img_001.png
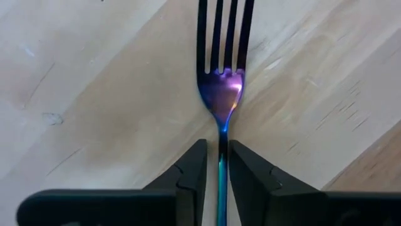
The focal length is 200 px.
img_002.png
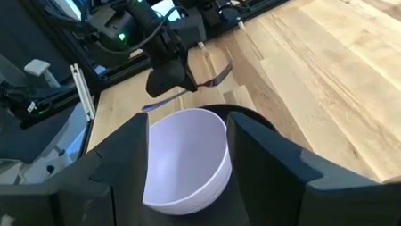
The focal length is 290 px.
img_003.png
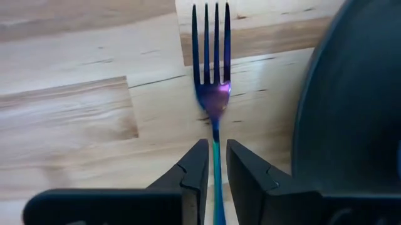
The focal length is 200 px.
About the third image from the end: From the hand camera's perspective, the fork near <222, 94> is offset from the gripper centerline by 31 millimetres up.
